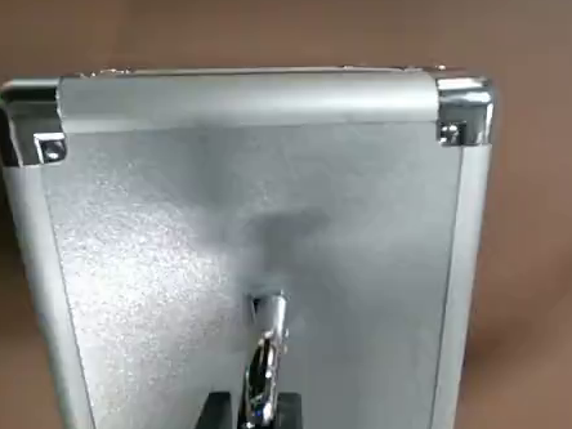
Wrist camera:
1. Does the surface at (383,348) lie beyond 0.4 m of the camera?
nope
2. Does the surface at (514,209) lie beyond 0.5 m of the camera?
nope
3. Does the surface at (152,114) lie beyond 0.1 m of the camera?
yep
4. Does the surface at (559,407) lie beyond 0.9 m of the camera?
nope
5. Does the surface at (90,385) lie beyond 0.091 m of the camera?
yep
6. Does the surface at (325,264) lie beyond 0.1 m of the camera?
yep
